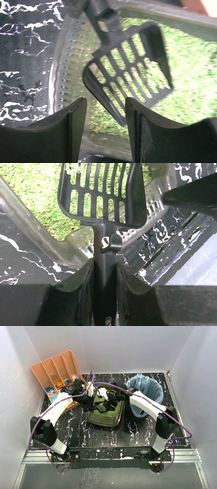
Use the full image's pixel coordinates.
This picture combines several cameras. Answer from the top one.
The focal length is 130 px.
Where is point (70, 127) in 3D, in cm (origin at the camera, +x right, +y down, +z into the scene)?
(-2.9, 3.4, 10.1)

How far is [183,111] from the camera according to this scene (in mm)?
276

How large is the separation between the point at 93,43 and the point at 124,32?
0.090 m

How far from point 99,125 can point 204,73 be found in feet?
0.779

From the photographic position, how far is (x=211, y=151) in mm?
29

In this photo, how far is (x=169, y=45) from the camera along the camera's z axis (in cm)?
26.8

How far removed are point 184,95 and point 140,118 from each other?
0.755ft

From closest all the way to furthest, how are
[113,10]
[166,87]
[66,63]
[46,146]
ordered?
[46,146] < [113,10] < [166,87] < [66,63]

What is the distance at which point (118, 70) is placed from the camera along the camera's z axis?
15.7 cm

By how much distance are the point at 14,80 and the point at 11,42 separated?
0.078 meters

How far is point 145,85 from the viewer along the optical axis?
0.564 feet

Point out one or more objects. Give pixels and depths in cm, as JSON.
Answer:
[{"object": "scoop", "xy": [128, 71], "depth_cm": 16.3}, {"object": "litter", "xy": [193, 85], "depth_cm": 27.1}]

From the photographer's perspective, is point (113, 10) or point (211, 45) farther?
point (211, 45)

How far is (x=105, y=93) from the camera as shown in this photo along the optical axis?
0.159 meters

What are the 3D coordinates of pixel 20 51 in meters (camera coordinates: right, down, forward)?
(-0.182, -0.065, 0.270)

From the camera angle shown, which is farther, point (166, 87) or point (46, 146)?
point (166, 87)

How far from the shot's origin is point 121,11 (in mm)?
212

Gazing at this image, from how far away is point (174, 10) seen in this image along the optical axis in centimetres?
18.7
